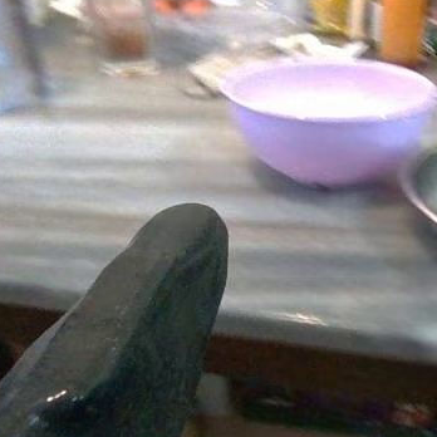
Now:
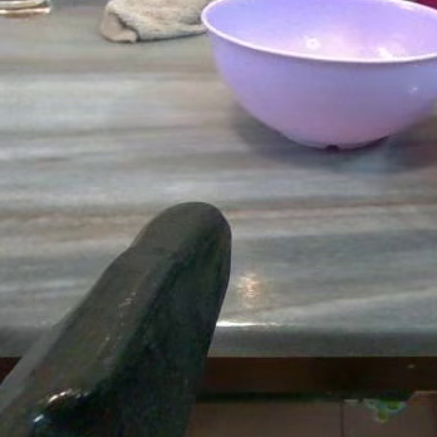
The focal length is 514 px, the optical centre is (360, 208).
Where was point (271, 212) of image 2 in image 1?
[252, 231]
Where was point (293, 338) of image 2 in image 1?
[231, 319]
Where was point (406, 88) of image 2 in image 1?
[362, 141]
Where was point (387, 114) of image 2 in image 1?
[352, 161]
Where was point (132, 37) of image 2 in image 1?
[204, 92]
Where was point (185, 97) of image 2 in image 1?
[226, 141]
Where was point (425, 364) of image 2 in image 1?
[331, 355]
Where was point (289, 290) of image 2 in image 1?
[240, 286]
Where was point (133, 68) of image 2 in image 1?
[198, 117]
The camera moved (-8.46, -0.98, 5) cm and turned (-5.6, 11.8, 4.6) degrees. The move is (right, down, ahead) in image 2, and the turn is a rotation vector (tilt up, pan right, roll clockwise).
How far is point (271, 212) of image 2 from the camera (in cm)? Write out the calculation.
Match in image 1: (252, 231)
Lens distortion: small
Corrected for the turn = (252, 231) rotated by (5.6, -11.8, -4.6) degrees = (135, 194)
Shift in x = 135 - 271 = -136 px
Pixels from centre = 135 - 360 = -225 px
Depth = (focal length × move right - pixels from centre × move ahead) / shift = (514 × (-8.46) - (-225) × 5) / (-136) = (-4348.44 - (-1125)) / (-136) = -3223.44 / (-136) = 23.7 cm
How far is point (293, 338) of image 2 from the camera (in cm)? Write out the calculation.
Match in image 1: (231, 319)
Lens distortion: small
Corrected for the turn = (231, 319) rotated by (5.6, -11.8, -4.6) degrees = (122, 288)
Shift in x = 122 - 293 = -171 px
Pixels from centre = 122 - 360 = -238 px
Depth = (focal length × move right - pixels from centre × move ahead) / shift = (514 × (-8.46) - (-238) × 5) / (-171) = (-4348.44 - (-1190)) / (-171) = -3158.44 / (-171) = 18.5 cm
